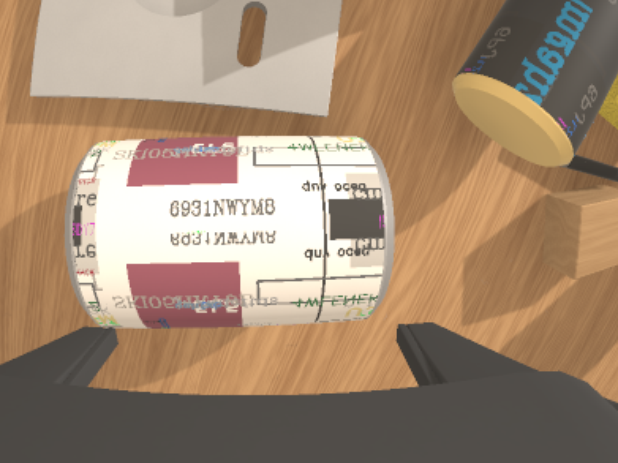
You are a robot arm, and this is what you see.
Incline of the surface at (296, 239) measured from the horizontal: 11°
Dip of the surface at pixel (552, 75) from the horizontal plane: 24°
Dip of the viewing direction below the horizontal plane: 71°
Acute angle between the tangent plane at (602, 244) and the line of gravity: 90°
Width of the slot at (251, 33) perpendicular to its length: 1.1 centimetres
